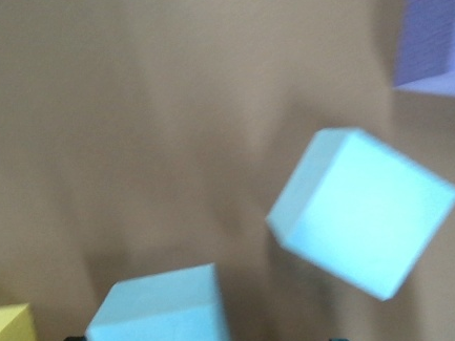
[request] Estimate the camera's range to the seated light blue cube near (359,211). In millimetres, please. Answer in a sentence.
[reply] From the lens, the seated light blue cube near (359,211) is about 187mm away.
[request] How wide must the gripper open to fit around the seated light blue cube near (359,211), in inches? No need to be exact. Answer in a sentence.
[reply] Width-wise, the seated light blue cube near (359,211) comes in at 3in.
